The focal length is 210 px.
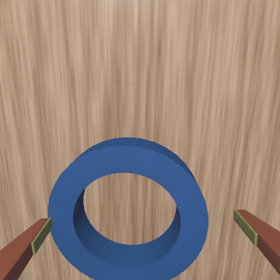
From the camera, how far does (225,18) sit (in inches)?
5.31

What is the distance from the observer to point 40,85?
15.0 cm

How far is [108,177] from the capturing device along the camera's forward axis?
0.16 metres

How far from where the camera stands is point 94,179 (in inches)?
5.47

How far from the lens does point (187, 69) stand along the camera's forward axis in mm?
143

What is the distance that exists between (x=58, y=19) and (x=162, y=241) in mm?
180

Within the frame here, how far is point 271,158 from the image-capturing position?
0.508ft

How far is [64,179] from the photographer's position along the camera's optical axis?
0.460ft

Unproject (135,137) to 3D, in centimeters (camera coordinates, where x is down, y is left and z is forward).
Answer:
(-0.2, 0.4, 15.6)

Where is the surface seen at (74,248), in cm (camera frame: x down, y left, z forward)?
(8.1, 4.8, 15.3)

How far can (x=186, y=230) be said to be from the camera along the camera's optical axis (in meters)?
0.14

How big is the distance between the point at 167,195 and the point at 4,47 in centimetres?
16.2

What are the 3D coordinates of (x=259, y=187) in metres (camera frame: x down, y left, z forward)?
(0.036, -0.090, 0.161)

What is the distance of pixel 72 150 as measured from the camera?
16.0cm
